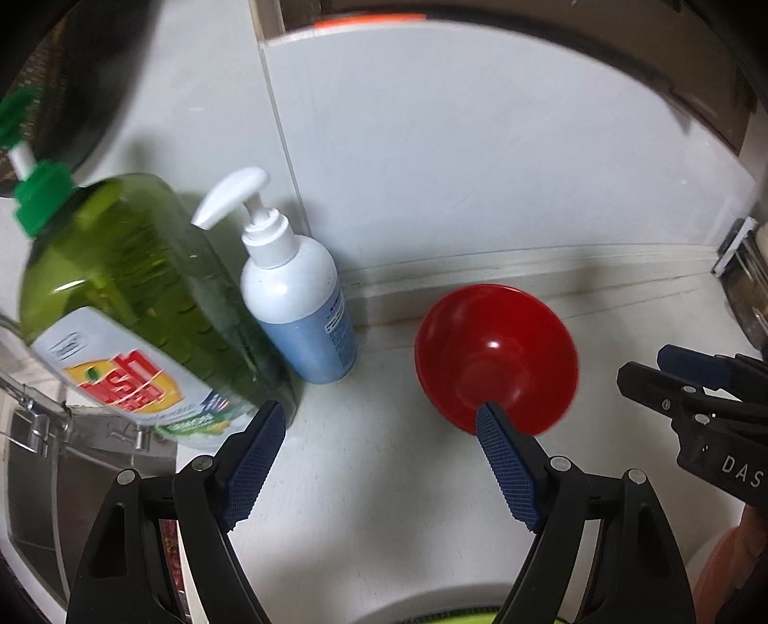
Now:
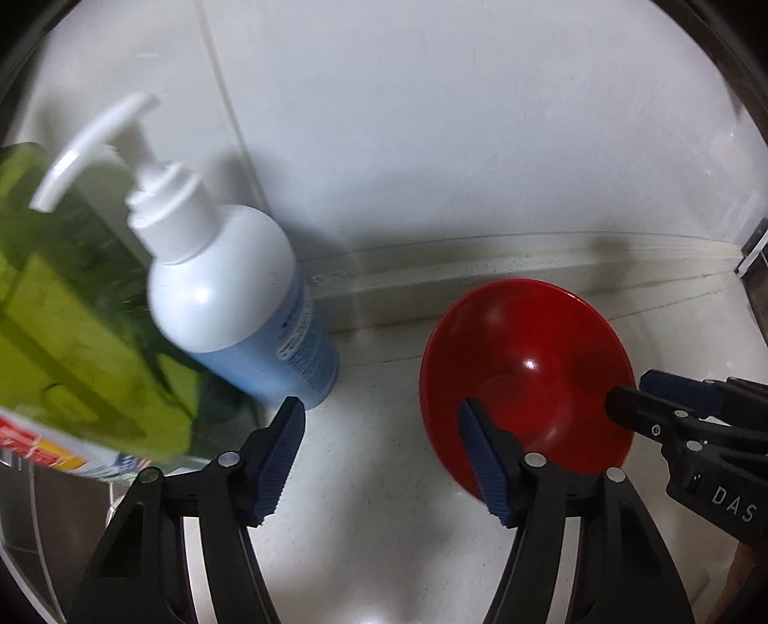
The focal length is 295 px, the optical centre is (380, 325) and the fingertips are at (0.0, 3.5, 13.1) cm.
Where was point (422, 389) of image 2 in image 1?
[418, 369]
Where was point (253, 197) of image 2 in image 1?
[303, 229]
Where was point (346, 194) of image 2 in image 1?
[365, 229]
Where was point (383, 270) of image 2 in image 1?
[389, 280]
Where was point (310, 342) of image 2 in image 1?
[342, 325]
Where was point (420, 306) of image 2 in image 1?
[415, 306]
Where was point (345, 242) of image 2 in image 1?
[363, 260]
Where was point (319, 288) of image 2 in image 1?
[346, 292]
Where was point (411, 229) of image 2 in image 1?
[408, 251]
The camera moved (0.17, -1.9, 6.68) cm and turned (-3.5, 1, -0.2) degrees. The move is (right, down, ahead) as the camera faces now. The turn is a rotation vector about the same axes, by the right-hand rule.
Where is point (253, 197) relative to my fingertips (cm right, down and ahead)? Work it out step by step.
Same point in image 1: (303, 229)
Lens distortion: too large to triangulate
Depth ≈ 11.8 cm
Right of the camera ≈ -5.9 cm
Down from the camera ≈ -6.0 cm
Offset = (right, down, depth) - fingertips = (-5.9, -6.0, 11.8) - (0.0, 3.5, 13.1) = (-5.9, -9.5, -1.3) cm
Between the fingers? no
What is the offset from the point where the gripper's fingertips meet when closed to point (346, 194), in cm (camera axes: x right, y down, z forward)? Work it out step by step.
Same point in image 1: (365, 229)
Lens distortion: too large to triangulate
Depth ≈ 12.8 cm
Right of the camera ≈ -1.6 cm
Down from the camera ≈ -6.1 cm
Offset = (right, down, depth) - fingertips = (-1.6, -6.1, 12.8) - (0.0, 3.5, 13.1) = (-1.6, -9.6, -0.3) cm
Between the fingers? no
